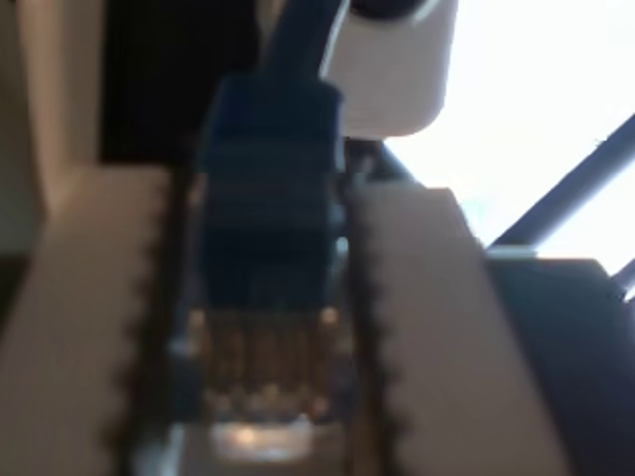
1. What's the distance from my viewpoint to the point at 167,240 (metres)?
Approx. 0.107 metres.
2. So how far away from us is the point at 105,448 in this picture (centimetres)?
Approx. 7.8 centimetres.
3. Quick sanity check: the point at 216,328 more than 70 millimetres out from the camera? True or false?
True.
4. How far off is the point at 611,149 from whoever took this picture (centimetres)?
Approx. 257.1 centimetres.
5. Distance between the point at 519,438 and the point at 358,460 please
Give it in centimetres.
Approx. 1.6 centimetres.
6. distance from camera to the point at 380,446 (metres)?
Approx. 0.081 metres.
